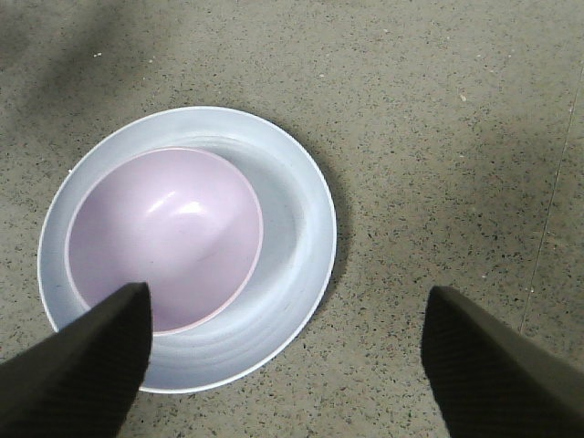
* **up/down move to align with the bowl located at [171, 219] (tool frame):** 2.7 inches down.
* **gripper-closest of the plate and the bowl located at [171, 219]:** The plate.
